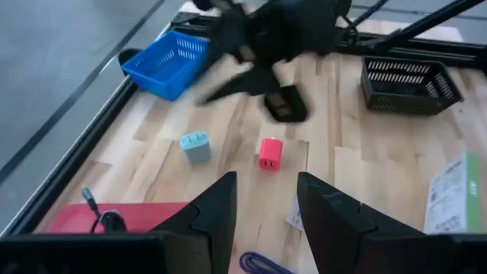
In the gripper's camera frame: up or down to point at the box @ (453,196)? down
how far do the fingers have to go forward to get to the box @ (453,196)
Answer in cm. 15.7 centimetres
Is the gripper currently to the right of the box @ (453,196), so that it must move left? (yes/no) no
